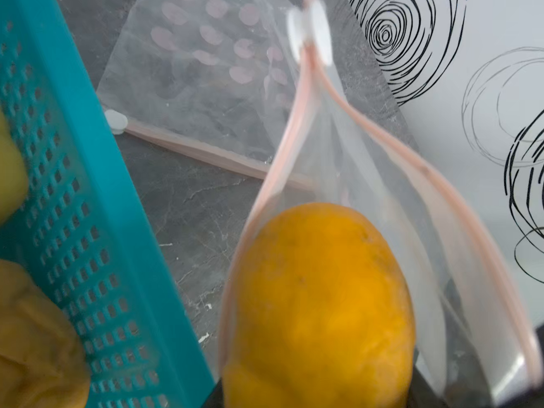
pixel (x=360, y=240) depth value:
0.072 m
camera range to pixel (x=99, y=122):
0.133 m
pixel (x=63, y=196)-to-pixel (x=404, y=99) depth gap:
0.456 m
depth reading for pixel (x=1, y=13):
0.146 m
